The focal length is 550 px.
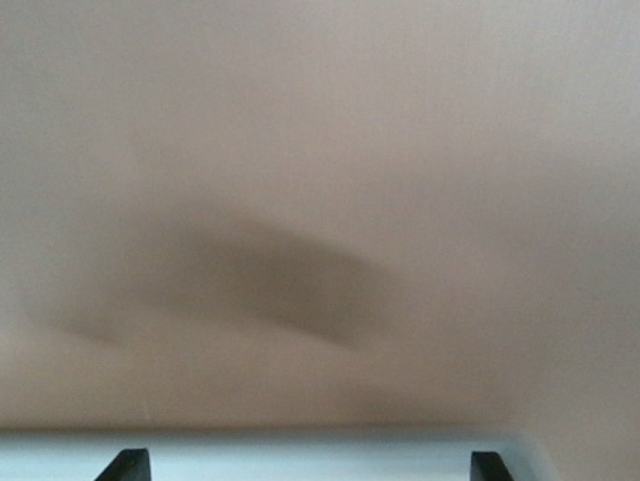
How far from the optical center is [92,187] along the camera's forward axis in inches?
7.86

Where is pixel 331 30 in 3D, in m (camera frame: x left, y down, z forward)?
(-0.004, -0.066, 0.175)

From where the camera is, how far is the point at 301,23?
0.573 ft

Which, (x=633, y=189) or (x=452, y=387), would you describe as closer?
(x=633, y=189)

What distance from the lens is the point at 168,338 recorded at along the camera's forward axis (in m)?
0.226

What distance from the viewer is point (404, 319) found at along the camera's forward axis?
0.716 ft

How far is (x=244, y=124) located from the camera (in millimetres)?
188

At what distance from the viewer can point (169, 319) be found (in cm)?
22.2

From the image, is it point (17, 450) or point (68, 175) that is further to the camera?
point (17, 450)

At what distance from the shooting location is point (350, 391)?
23.4 centimetres

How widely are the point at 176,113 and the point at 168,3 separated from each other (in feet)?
0.109

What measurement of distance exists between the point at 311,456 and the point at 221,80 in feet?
0.512

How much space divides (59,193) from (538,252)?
17.8cm

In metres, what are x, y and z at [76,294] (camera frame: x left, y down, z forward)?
(0.096, 0.022, 0.218)

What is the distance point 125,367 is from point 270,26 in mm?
150

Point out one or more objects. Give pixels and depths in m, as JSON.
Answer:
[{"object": "drawer", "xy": [312, 474], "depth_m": 0.228}]

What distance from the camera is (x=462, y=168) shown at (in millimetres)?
192
